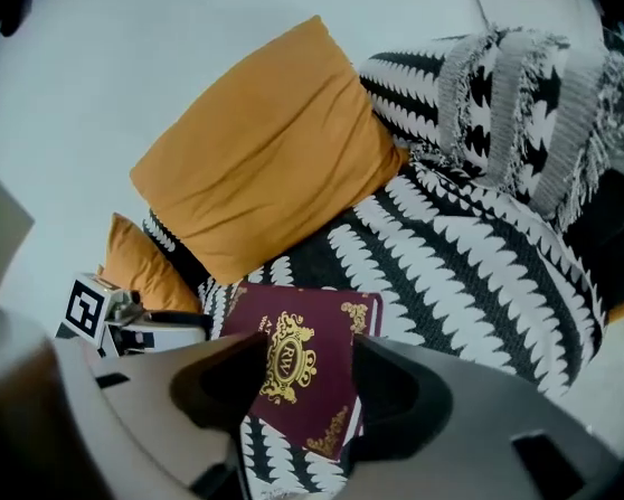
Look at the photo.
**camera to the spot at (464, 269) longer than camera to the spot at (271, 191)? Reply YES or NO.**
NO

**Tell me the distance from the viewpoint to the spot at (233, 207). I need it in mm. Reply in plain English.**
It's about 277 millimeters away.

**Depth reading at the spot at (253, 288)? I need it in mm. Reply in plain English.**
Roughly 242 millimeters.

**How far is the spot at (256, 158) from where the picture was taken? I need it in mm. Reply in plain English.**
About 247 millimeters from the camera.

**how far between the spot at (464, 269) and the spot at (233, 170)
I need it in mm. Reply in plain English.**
Roughly 345 millimeters.

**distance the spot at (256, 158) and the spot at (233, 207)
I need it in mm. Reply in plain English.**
Just about 93 millimeters.

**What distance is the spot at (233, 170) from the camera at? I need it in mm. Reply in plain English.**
Roughly 251 millimeters from the viewpoint.

